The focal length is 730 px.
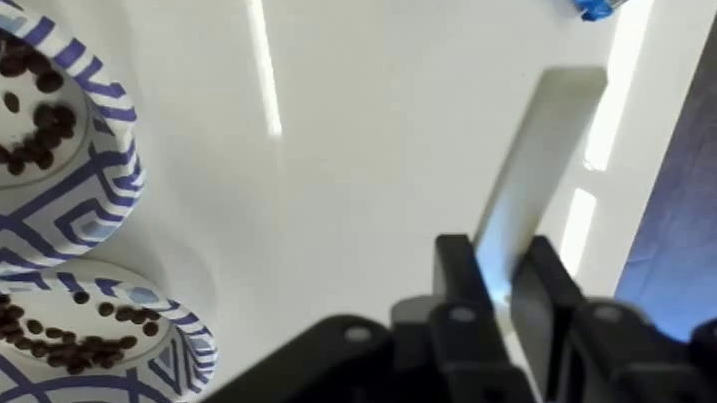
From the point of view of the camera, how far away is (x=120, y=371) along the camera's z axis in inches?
17.08

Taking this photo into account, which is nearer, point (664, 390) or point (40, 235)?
point (664, 390)

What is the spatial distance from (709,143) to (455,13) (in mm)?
1559

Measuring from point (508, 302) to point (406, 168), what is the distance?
0.18 metres

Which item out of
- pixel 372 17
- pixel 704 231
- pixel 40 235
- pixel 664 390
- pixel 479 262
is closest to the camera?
pixel 664 390

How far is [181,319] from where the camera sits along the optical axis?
35.8 cm

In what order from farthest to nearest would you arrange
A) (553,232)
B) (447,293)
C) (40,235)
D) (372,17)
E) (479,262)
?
(553,232), (40,235), (372,17), (479,262), (447,293)

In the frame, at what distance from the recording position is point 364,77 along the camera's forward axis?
31.0 cm

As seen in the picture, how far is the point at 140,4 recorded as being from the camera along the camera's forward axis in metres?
0.27

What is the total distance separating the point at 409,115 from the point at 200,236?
12.4cm

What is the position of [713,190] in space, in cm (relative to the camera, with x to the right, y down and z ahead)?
(85.9, -2.7, 178.1)

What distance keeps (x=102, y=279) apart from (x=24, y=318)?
99 mm

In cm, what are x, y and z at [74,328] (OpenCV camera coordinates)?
(-16.0, 7.1, 41.1)

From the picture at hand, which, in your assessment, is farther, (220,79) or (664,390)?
(220,79)

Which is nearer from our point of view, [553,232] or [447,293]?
[447,293]

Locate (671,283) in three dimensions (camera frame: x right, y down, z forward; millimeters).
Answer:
(877, 230, 2060)

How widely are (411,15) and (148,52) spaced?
105 millimetres

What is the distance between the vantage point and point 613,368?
4.28 inches

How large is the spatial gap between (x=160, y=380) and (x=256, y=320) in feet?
0.21

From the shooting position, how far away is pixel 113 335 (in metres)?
0.42

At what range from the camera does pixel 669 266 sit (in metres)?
1.99

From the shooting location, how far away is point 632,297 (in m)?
2.08

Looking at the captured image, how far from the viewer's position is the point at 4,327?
396mm
